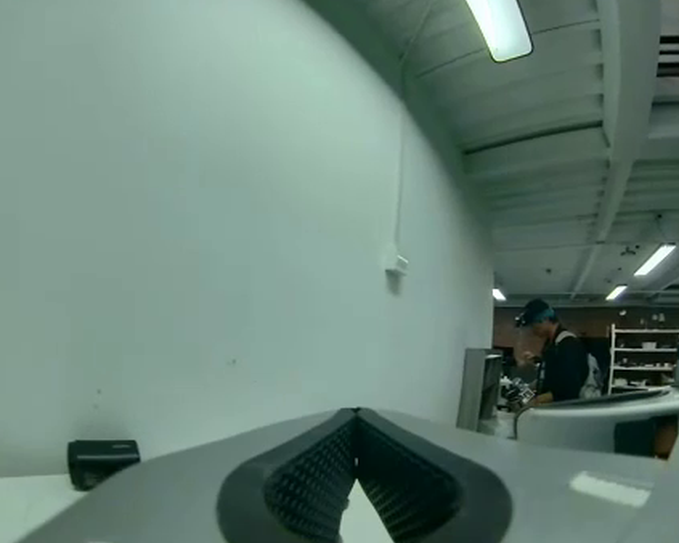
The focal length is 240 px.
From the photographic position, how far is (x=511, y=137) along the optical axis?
149.8 cm

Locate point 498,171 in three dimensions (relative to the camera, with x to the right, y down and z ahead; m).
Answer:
(1.253, -0.827, 1.647)

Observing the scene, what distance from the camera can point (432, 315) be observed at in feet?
3.618

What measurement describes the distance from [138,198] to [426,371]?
1.179m

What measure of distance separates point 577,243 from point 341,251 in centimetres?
374.5

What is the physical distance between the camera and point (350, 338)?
69.4 centimetres

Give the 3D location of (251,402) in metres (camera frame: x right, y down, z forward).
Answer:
(-0.193, 0.278, 0.462)

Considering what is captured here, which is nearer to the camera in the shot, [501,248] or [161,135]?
[161,135]

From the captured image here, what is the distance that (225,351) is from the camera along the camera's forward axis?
442 mm

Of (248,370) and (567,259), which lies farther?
(567,259)

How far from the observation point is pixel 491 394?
159.2cm

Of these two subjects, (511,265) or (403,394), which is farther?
(511,265)

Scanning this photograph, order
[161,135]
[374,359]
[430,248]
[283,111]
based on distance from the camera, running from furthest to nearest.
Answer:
[430,248] → [374,359] → [283,111] → [161,135]

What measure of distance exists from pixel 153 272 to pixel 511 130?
2.203 metres

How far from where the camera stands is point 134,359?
325 mm

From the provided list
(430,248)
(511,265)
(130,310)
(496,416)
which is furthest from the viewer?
(511,265)

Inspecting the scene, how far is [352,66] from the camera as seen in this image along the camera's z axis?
0.811m

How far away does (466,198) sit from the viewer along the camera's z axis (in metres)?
1.712

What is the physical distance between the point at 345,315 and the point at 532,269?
4.851 m

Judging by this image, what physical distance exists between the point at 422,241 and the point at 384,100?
667 mm

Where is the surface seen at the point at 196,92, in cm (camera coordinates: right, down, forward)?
(-30.9, -39.0, 42.2)

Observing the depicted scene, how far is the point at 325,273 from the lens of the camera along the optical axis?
0.646 meters

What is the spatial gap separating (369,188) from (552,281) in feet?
17.929
